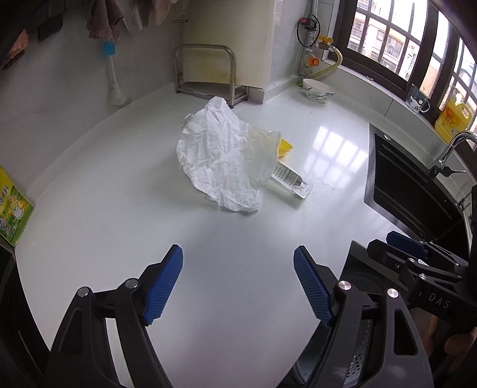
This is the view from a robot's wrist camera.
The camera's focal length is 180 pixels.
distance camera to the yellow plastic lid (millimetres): 325
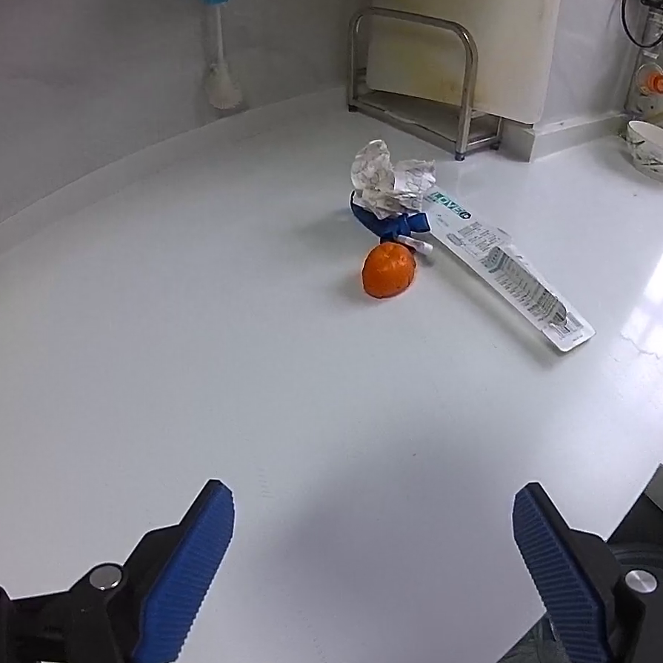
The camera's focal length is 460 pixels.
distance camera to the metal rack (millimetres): 482
